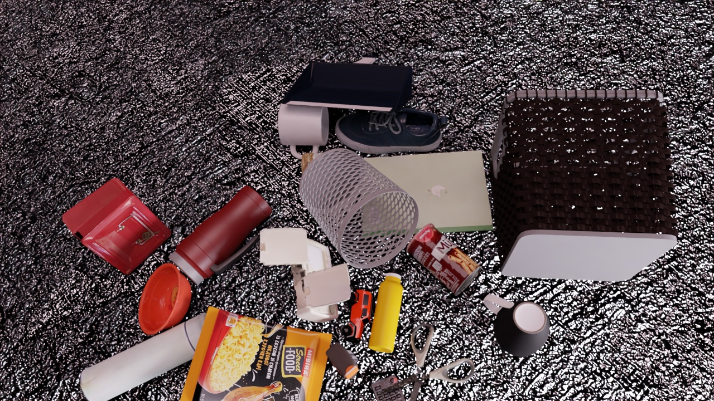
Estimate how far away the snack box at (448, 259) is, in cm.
92.5
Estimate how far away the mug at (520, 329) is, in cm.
84.9
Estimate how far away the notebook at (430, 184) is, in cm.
102.8
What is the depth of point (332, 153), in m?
1.024
